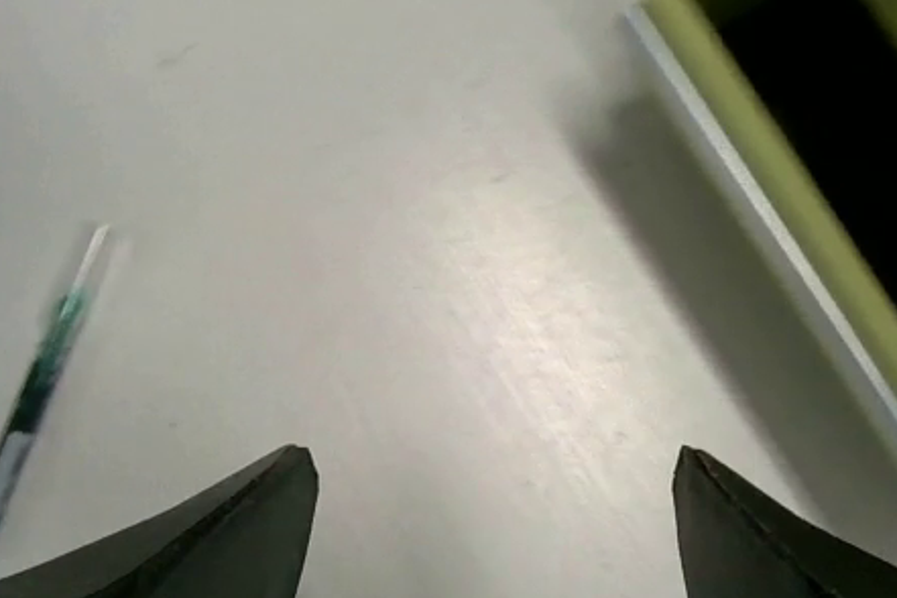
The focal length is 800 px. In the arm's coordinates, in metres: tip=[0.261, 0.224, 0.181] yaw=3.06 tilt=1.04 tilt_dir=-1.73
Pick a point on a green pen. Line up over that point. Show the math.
Green pen: at (72, 306)
Going straight down, the gripper lands at: (457, 483)
Offset right in the picture ≈ -0.149 m
Offset up in the picture ≈ 0.065 m
Picture right, in the arm's axes = (cos(yaw), sin(yaw)) = (cos(3.06), sin(3.06)) = (-0.997, 0.082)
Picture up, in the arm's axes = (-sin(yaw), cos(yaw)) = (-0.082, -0.997)
Move = offset right × picture right + offset up × picture up = -0.149 × (-0.997, 0.082) + 0.065 × (-0.082, -0.997) = (0.143, -0.077) m
New position = tip + move = (0.261, 0.224) + (0.143, -0.077) = (0.404, 0.147) m
Length of the move = √(0.143² + (-0.077)²) = 0.162 m
Already lined up (within 0.02 m)? 0.162 ≥ 0.02, so no
